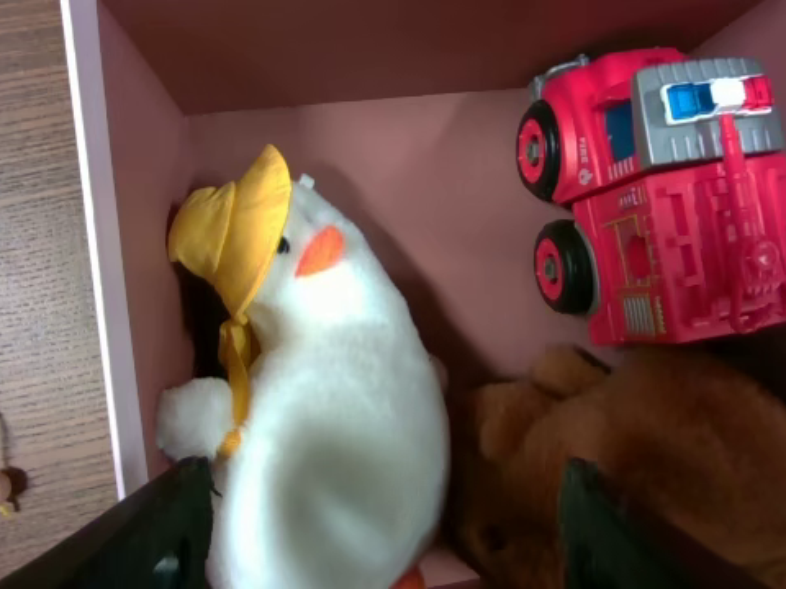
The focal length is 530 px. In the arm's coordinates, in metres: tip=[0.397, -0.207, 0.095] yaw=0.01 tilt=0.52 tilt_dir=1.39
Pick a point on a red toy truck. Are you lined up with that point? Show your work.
Red toy truck: pixel (652, 139)
Where the gripper would land: (367, 435)
Gap right in the image ≈ 0.075 m
Gap up in the image ≈ 0.078 m
Image right, in the arm's axes = (cos(yaw), sin(yaw)) = (cos(0.01), sin(0.01)) = (1.000, 0.010)
Image up, in the arm's axes = (-sin(yaw), cos(yaw)) = (-0.010, 1.000)
Move = gap right * image right + gap up * image up = 0.075 * (1.000, 0.010) + 0.078 * (-0.010, 1.000) = (0.074, 0.079) m
New position = tip + move = (0.397, -0.207) + (0.074, 0.079) = (0.471, -0.128) m
Length of the move = sqrt(0.074^2 + 0.079^2) = 0.108 m
Lined up (within 0.02 m)? 0.108 >= 0.02, so no
